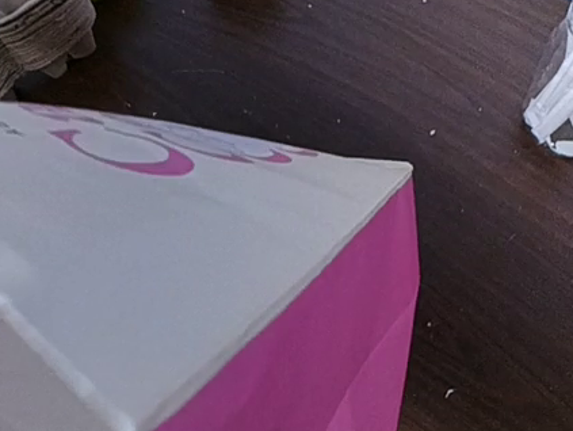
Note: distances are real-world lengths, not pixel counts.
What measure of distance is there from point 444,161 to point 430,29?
0.159 metres

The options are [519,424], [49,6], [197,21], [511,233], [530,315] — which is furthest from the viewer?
[197,21]

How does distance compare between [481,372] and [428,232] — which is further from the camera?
[428,232]

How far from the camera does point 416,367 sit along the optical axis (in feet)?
0.949

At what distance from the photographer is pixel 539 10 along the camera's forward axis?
42.5 cm

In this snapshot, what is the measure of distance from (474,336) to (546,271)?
0.077 meters

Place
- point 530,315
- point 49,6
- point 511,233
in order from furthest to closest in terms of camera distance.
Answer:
point 49,6
point 511,233
point 530,315

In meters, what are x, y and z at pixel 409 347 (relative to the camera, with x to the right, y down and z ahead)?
(0.085, 0.088, 0.296)

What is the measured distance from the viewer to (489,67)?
393 mm

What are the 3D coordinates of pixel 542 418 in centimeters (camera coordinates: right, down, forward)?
(17.8, 13.3, 26.0)

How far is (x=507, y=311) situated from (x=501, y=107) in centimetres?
18.1

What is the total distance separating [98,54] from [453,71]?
376mm

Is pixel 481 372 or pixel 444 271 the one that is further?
pixel 444 271

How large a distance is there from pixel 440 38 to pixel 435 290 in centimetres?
25.4

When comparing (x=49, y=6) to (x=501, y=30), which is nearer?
(x=49, y=6)

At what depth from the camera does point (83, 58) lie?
18.64 inches

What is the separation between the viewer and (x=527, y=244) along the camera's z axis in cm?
31.6

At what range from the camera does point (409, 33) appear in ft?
1.386

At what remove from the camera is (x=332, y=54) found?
42.0 cm

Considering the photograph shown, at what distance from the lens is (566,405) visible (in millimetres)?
261

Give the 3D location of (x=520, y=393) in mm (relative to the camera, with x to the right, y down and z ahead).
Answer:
(162, 118, 270)

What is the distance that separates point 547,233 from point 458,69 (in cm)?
17.2

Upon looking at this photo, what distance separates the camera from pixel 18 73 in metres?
0.425
